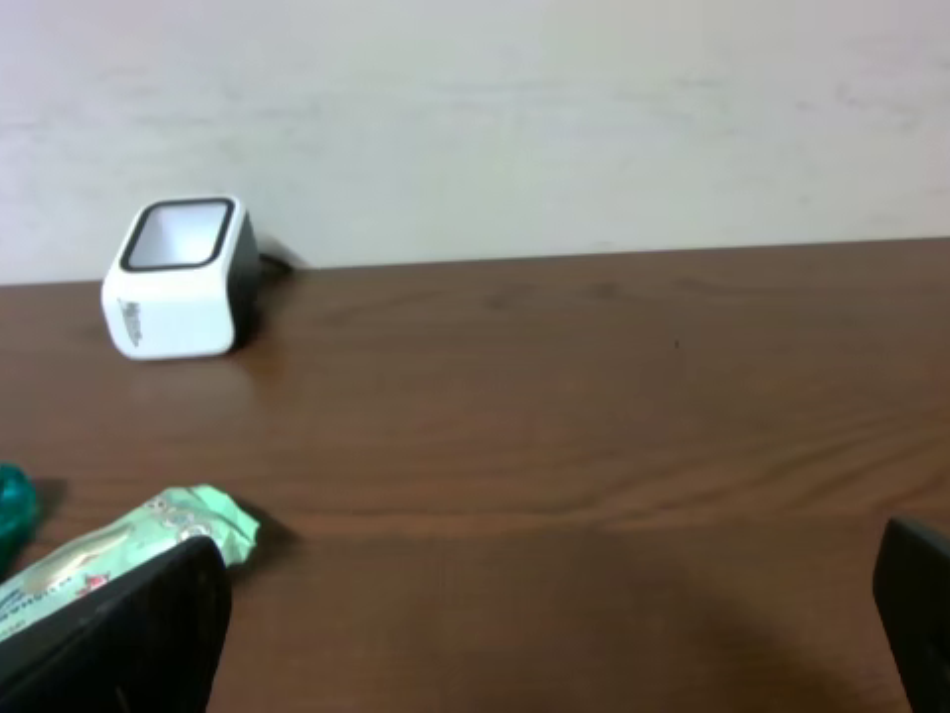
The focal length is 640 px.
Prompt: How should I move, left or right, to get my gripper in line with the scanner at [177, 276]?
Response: left

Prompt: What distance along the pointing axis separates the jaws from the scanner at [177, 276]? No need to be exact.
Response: about 14 in

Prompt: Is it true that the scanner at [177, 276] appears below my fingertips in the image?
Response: no

